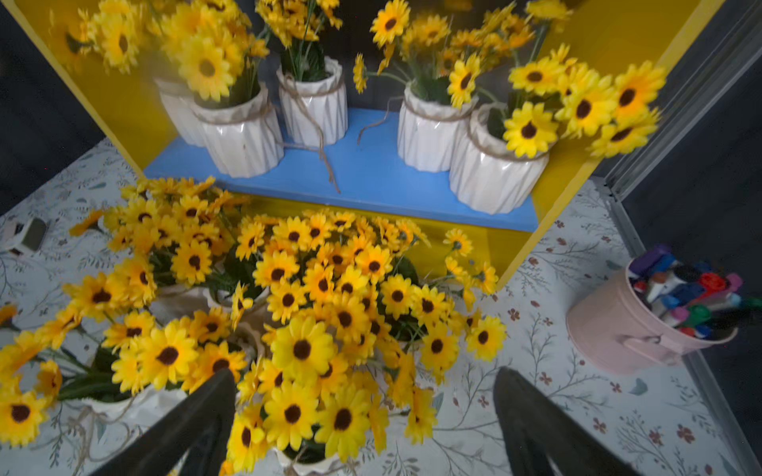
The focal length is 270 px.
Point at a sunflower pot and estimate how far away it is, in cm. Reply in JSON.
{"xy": [242, 131], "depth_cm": 30.1}
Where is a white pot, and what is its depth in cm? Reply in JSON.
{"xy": [326, 106], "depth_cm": 34.2}
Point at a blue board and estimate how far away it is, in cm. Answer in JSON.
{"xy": [382, 185], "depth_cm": 33.8}
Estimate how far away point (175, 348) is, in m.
0.18
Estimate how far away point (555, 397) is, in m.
0.32
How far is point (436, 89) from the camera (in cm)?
33.0
